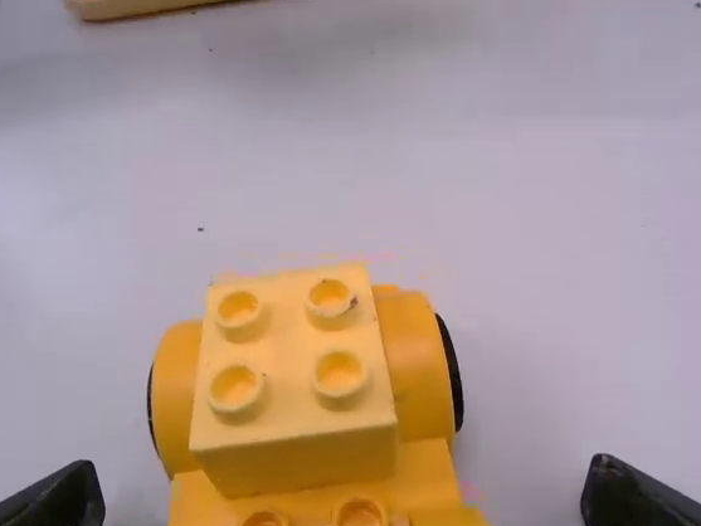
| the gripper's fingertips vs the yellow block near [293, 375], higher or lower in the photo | Lower |
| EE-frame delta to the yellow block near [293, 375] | Left 8 mm, then up 28 mm, then back 4 mm |
